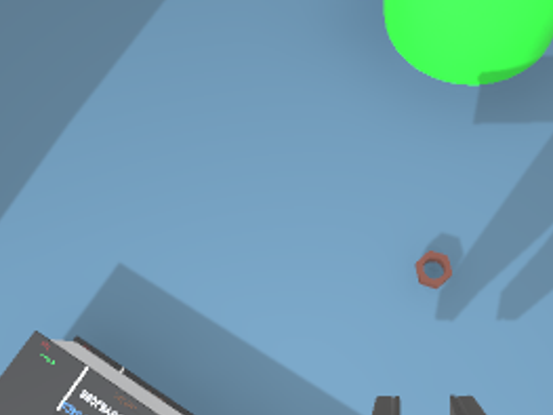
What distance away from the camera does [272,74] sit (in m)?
0.221

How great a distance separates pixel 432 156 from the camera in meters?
0.186

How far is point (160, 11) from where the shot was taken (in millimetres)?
249

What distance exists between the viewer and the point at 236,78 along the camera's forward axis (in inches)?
8.84

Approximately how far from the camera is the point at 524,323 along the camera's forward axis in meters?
0.152

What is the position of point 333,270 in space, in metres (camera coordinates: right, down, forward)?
(0.024, 0.026, 0.180)

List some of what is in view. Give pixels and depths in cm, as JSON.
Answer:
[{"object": "nut", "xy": [438, 260], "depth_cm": 16.5}]

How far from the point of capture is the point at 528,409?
14.1cm

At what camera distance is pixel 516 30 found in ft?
0.536

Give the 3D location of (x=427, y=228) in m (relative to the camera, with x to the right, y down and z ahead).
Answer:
(0.063, 0.008, 0.176)

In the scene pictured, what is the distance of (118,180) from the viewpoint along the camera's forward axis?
220 mm
